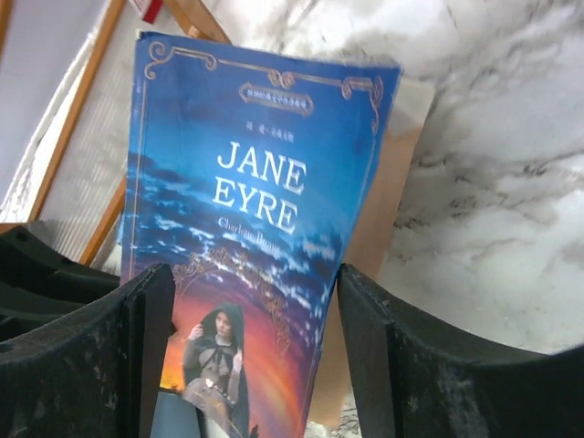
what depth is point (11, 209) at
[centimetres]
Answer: Around 77 centimetres
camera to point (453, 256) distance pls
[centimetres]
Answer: Around 23 centimetres
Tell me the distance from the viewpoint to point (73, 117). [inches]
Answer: Around 20 inches
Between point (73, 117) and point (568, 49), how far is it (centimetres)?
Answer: Around 54 centimetres
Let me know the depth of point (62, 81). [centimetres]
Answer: Around 56 centimetres
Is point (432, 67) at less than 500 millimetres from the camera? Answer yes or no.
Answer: Yes
